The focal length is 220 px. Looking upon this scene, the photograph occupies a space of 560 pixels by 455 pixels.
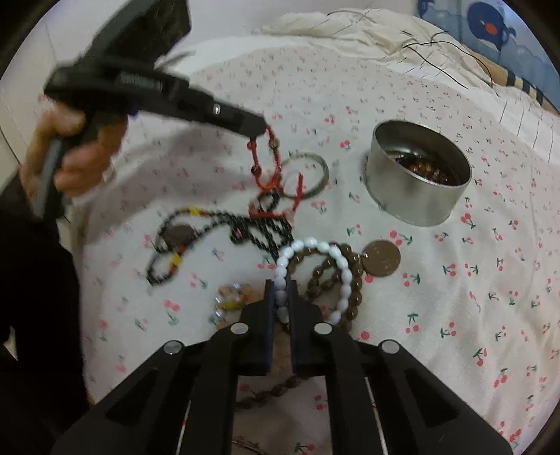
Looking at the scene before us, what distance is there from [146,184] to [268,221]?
0.531 feet

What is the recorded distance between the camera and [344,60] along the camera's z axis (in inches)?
16.42

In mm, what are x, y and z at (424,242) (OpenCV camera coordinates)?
(108, 6, 137)

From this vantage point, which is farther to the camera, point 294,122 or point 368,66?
point 368,66

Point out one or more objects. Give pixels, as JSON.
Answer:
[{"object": "white bead bracelet", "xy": [346, 276]}]

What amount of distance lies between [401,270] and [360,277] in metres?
0.03

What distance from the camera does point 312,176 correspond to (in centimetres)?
21.1

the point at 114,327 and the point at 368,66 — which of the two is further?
the point at 368,66

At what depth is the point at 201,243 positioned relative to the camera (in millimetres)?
176

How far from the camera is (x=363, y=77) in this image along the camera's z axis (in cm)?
36.5

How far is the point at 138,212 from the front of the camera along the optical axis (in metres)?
0.19

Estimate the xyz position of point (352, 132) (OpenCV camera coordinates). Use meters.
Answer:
(0.084, -0.122, 0.224)

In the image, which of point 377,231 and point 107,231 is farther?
point 107,231

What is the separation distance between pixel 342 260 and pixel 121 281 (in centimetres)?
18.3

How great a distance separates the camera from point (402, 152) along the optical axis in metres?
0.19

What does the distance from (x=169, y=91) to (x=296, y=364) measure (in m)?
0.14

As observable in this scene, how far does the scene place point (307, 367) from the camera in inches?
2.56

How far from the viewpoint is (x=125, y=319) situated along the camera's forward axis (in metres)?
0.13
